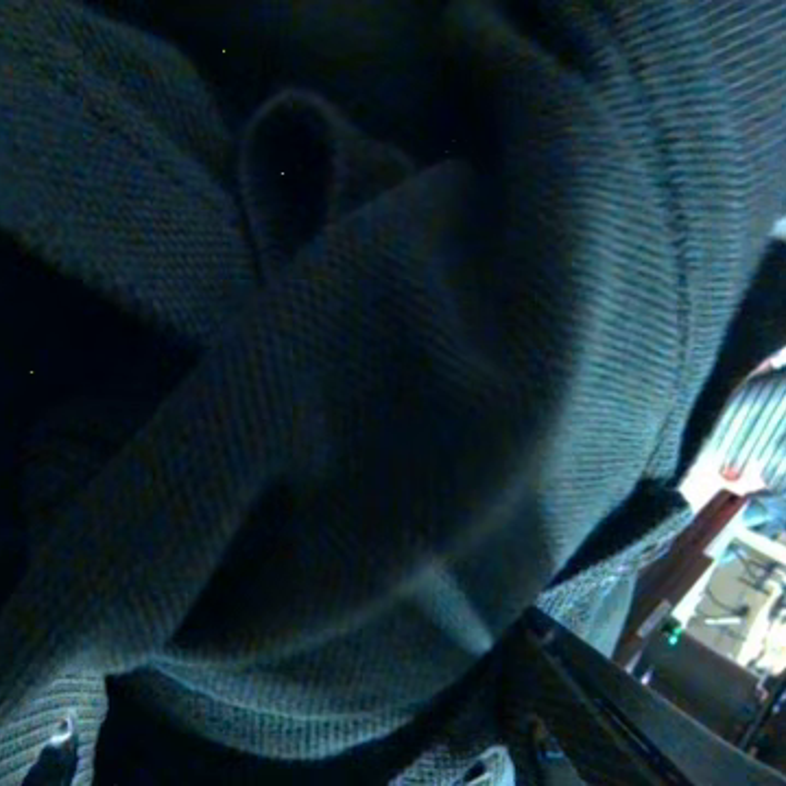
Q: Distance and direction, both horizontal and vertical, from the gripper's aim to the garment at pixel column 197, row 304?
A: left: 0.011 m, then up: 0.046 m
Q: What is the projected distance from the fingertips to the garment at pixel column 197, row 304 along the approach direction?
A: 0.006 m
